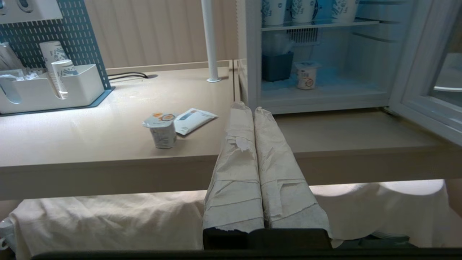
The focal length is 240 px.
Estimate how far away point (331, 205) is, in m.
0.711
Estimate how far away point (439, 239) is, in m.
0.758
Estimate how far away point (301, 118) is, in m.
0.592
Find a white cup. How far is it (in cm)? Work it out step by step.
Position in the image: (302, 13)
Edges: (290, 11), (313, 11)
Apparent size = 313 - 290 = 23 px
Real size: about 6.0 cm
Depth = focal length * real size / apparent size = 240 * 6.0 / 23 = 62.6 cm
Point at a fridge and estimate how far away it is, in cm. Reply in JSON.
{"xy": [387, 55], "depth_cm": 55.7}
